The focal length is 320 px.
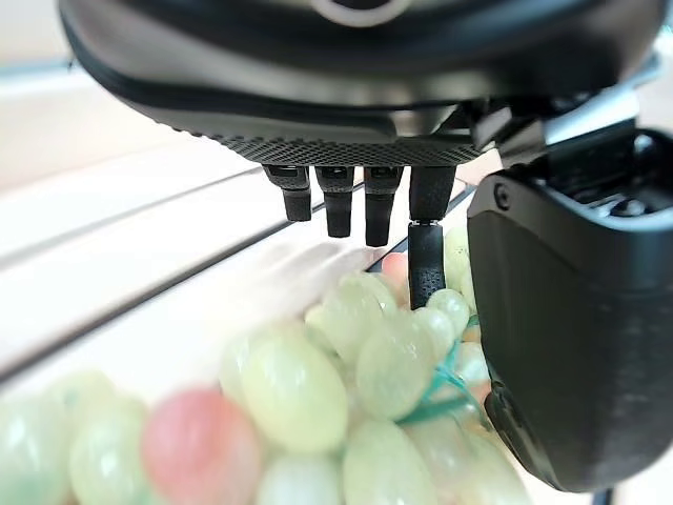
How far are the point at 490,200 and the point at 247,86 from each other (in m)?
0.048

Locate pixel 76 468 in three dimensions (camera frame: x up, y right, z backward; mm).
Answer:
(-54, -73, -83)

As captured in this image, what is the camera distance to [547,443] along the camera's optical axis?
0.068 m

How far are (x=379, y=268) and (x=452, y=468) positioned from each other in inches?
3.89

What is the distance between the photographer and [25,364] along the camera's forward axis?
4.91 inches

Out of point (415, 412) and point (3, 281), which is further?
point (3, 281)

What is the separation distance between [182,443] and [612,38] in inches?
4.44

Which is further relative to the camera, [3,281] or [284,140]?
[3,281]

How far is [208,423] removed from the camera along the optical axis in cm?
8.2

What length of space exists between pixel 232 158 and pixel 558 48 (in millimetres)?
266

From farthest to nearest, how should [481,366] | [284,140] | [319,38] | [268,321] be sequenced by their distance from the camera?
[268,321], [481,366], [284,140], [319,38]

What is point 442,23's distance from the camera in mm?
41

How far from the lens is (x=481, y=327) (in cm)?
7.9

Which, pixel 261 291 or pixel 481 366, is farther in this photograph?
pixel 261 291

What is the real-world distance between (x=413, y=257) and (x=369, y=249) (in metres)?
0.058

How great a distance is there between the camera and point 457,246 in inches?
5.21

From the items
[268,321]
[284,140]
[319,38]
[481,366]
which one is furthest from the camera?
[268,321]

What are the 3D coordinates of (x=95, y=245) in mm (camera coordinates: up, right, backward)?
(9, -132, -163)

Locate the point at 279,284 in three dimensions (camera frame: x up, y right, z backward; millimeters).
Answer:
(-10, -36, -159)

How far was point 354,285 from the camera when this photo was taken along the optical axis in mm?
115

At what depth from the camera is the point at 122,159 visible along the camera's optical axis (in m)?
0.246

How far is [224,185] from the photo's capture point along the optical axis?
0.235 meters

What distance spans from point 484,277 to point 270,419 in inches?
2.48
